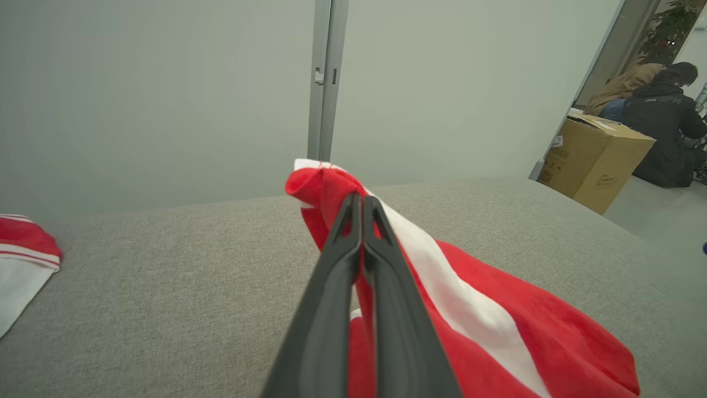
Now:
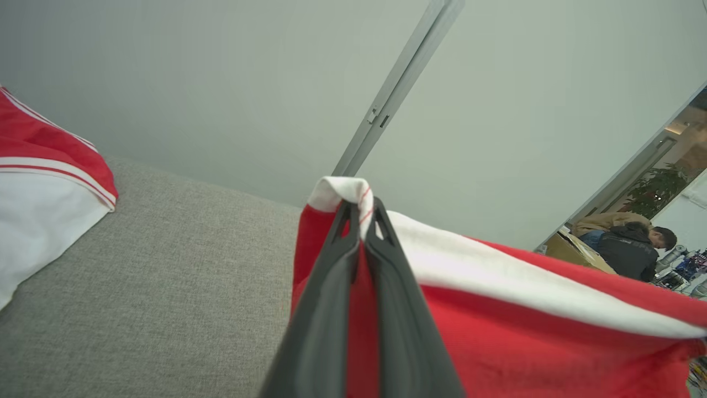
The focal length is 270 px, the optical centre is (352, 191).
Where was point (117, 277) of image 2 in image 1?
[68, 329]
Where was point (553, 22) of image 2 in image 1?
out of view
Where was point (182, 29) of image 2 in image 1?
[85, 70]
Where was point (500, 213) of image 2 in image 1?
[498, 122]
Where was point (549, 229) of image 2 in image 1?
[558, 118]
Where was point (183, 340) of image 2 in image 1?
[141, 369]
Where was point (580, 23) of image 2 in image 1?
out of view
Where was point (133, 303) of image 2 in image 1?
[86, 349]
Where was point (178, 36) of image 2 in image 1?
[85, 79]
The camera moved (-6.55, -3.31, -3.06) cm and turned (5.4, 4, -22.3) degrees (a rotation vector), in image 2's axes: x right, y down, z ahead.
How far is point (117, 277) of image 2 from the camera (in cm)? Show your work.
Same point in image 1: (68, 329)
Lens distortion: too large to triangulate
Depth by eye ≈ 18.1 cm
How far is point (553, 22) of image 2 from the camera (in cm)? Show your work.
Same point in image 1: out of view, so can't triangulate
Depth by eye ≈ 55.4 cm
